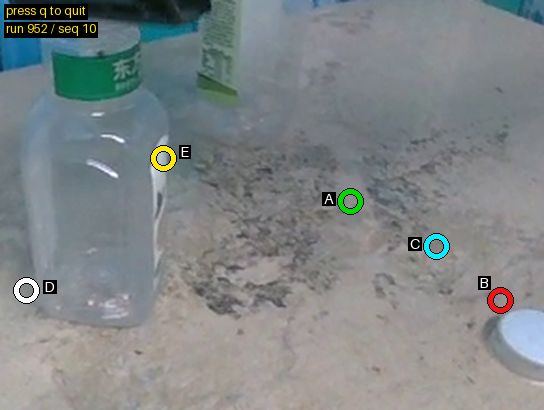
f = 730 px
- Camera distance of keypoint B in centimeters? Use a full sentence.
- The camera's distance to keypoint B comes out to 38.9 centimeters.
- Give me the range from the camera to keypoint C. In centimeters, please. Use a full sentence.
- In camera coordinates, keypoint C has a depth of 42.4 centimeters.
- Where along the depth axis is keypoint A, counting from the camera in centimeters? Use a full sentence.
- The image puts keypoint A at a depth of 45.6 centimeters.
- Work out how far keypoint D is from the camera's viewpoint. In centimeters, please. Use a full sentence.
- Seen from the camera, keypoint D lies at a depth of 35.8 centimeters.
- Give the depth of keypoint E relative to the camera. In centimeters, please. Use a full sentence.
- From where the picture was taken, keypoint E is about 31.6 centimeters away.
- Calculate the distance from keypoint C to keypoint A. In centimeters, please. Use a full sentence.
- As the crow flies, keypoint C to keypoint A is 6.1 centimeters.
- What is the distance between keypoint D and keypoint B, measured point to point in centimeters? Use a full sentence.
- The distance from keypoint D to keypoint B is 24.3 centimeters.
